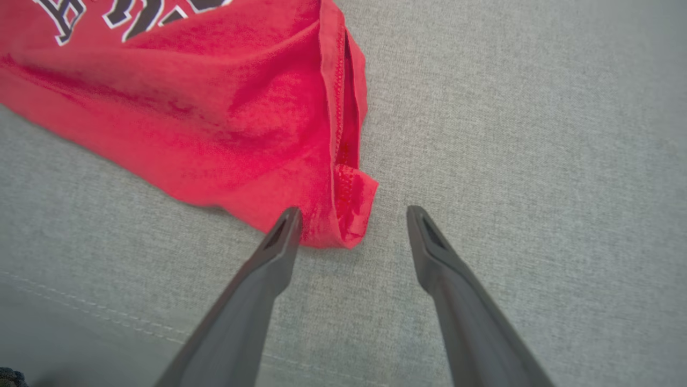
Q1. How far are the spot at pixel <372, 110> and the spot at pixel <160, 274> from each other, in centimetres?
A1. 14.1 cm

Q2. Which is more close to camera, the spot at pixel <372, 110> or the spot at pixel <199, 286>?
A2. the spot at pixel <199, 286>

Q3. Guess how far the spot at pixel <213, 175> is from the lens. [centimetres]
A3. 13.4 cm

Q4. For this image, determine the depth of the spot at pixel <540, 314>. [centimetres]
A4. 12.6 cm

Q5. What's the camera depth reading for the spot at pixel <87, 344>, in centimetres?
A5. 12.8 cm

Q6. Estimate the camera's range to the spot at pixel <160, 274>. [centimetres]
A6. 13.1 cm

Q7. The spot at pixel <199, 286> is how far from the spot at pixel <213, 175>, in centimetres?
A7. 5.5 cm

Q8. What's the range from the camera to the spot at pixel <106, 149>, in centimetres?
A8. 13.7 cm

